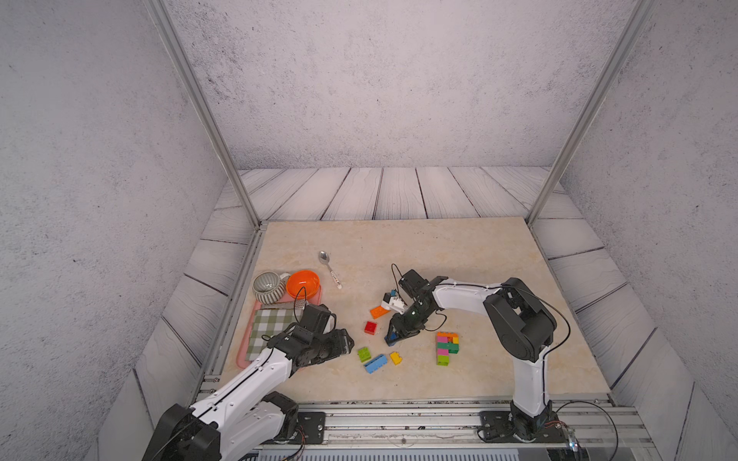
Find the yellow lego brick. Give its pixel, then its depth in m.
(395, 358), 0.858 m
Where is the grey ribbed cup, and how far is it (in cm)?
(269, 287), 101.8 cm
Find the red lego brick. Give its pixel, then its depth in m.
(370, 327), 0.913 m
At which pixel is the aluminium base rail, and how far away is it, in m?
(403, 420), 0.768 m
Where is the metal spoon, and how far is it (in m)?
(323, 255), 1.099 m
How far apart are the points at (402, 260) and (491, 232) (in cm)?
40.7
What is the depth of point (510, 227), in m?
1.222
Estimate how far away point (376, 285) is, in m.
1.037
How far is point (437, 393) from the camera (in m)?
0.803
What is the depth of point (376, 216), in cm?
126.4
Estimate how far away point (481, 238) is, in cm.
118.2
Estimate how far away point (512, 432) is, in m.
0.728
